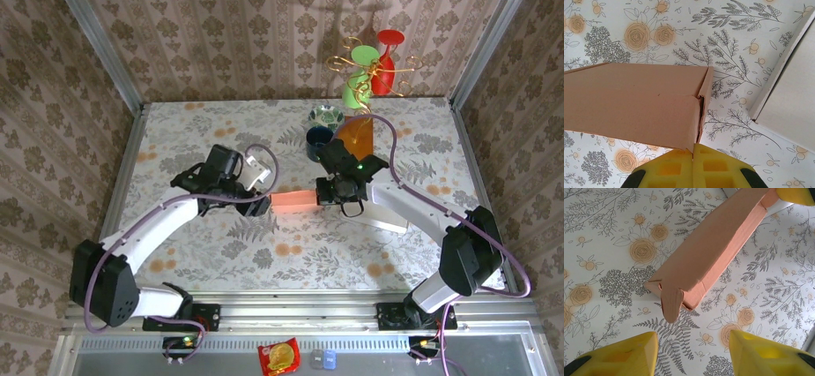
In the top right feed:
Q1. Give the up/down error between the gripper's forward axis and the box at pixel <630, 101>, measured in the wrist camera view.
A1. Up: 2.6 cm

Q2. hmm, the box at pixel <630, 101>... left of my hand or right?
A2. Left

Q3. Would you say the flat white board at pixel <795, 98> is less than 20 cm from the gripper's fingertips? (Y/N)
A3. Y

